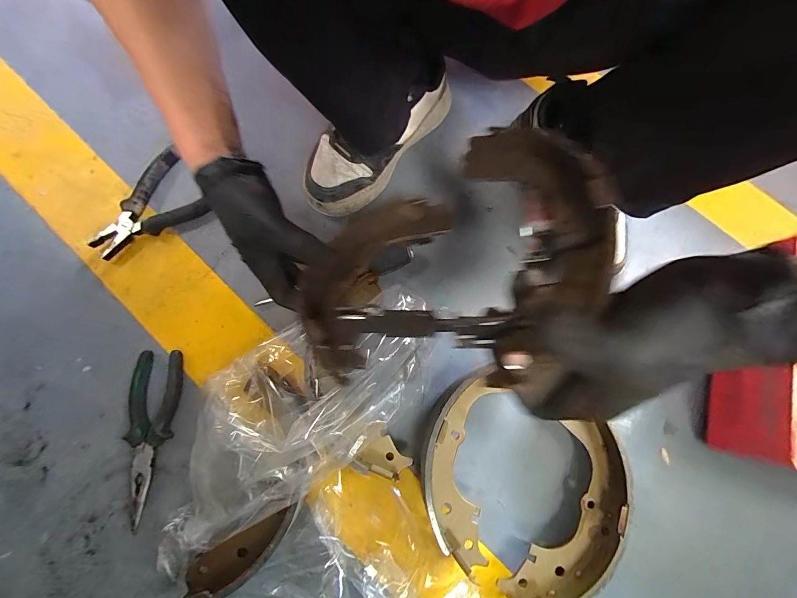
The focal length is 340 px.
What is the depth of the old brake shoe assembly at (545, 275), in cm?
30.9
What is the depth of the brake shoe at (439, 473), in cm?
39.1
